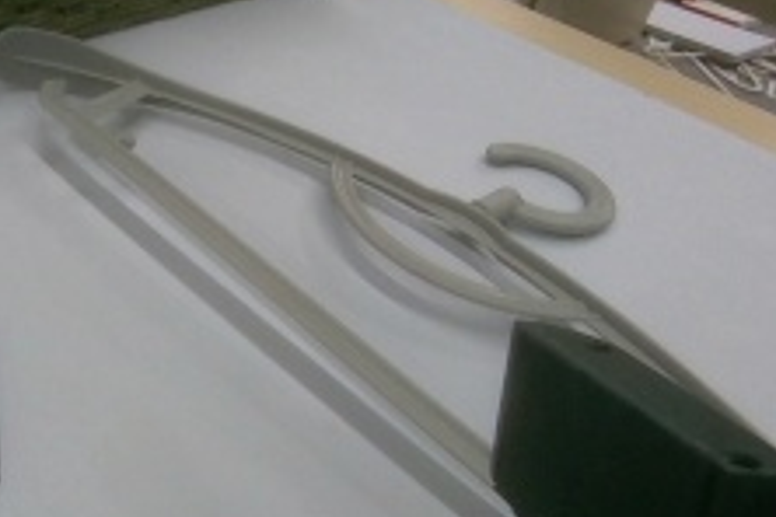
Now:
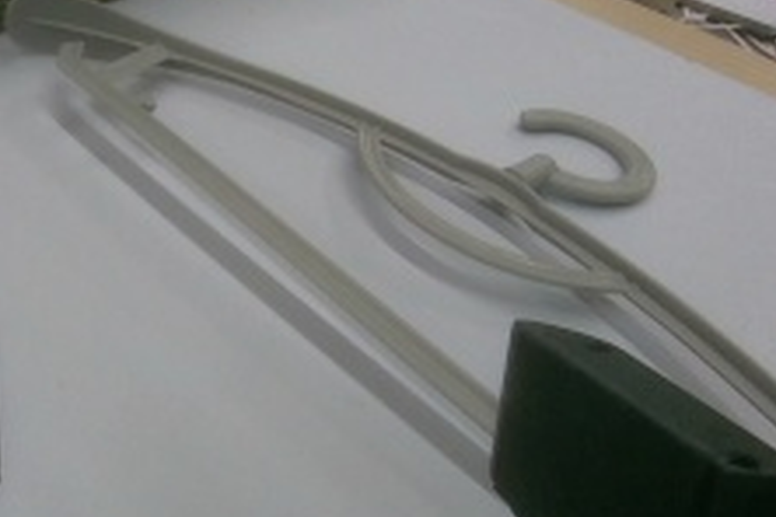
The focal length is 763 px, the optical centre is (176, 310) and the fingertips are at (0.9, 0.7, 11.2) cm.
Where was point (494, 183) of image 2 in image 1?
[461, 215]
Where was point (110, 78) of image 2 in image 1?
[90, 114]
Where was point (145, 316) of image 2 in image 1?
[125, 346]
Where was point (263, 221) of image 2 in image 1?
[240, 254]
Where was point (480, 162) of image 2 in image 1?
[448, 195]
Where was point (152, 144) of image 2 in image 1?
[132, 179]
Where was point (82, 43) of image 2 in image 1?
[63, 80]
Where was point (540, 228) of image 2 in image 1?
[506, 260]
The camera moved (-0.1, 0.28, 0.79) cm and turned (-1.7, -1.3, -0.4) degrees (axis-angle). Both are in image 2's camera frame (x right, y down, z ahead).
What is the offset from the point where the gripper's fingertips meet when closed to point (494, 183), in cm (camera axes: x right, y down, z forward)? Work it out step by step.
Match in image 1: (461, 215)
Lens distortion: small
With the camera's turn undone = (461, 215) rotated by (1.7, 1.3, 0.4) degrees = (483, 193)
Disparity in x = 483 − 494 = -11 px
Pixels from centre = 483 − 176 = 307 px
Depth = (focal length × move right − pixels from centre × move ahead) / disparity = (763 × (-0.1) − 307 × 0.79) / (-11) = (-76.3 − 242.53) / (-11) = -318.83 / (-11) = 29.0 cm
Right of the camera = (x − centre x) × depth / focal length = (494 − 176) × 29.0 / 763 = 12.1 cm
Down from the camera = (y − centre y) × depth / focal length = (183 − 310) × 29.0 / 763 = -4.8 cm
Offset = (right, down, depth) − fingertips = (12.1, -4.8, 29.0) − (0.9, 0.7, 11.2) = (11.2, -5.5, 17.8) cm
Would the fingertips close on that exact spot? no
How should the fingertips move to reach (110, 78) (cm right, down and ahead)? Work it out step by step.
Match in image 1: (90, 114)
Lens distortion: small, but the shift is too small to rely on once the turn is undone
Depth by eye ≈ 32.7 cm
Right of the camera = (x − centre x) × depth / focal length = (110 − 176) × 32.7 / 763 = -2.8 cm
Down from the camera = (y − centre y) × depth / focal length = (78 − 310) × 32.7 / 763 = -9.9 cm
Offset = (right, down, depth) − fingertips = (-2.8, -9.9, 32.7) − (0.9, 0.7, 11.2) = (-3.7, -10.6, 21.5) cm
Would the fingertips close on that exact spot? no
